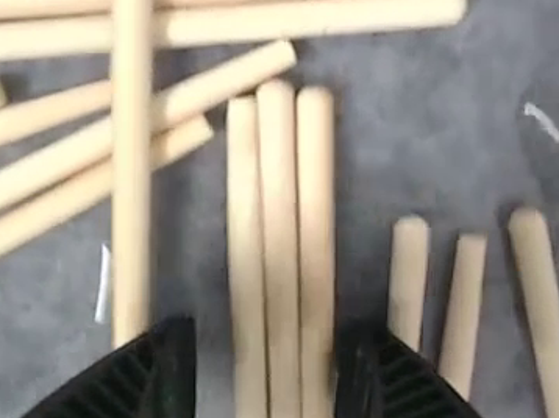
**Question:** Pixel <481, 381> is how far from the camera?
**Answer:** 5.0 inches

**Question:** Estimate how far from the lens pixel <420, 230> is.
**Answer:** 4.6 inches

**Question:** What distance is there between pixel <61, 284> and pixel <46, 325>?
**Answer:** 0.3 inches

